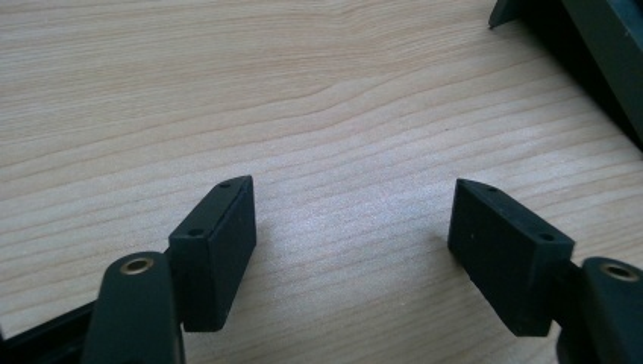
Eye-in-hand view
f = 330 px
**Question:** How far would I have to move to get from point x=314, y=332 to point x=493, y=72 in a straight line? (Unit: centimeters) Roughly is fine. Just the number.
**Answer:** 14

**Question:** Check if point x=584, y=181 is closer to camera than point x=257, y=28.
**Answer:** Yes

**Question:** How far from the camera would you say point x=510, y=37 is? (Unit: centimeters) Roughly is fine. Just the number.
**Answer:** 16

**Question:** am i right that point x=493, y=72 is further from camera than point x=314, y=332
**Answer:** Yes

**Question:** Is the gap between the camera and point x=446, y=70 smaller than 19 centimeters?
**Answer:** Yes

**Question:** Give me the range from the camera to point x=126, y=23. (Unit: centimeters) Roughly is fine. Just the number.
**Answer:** 16

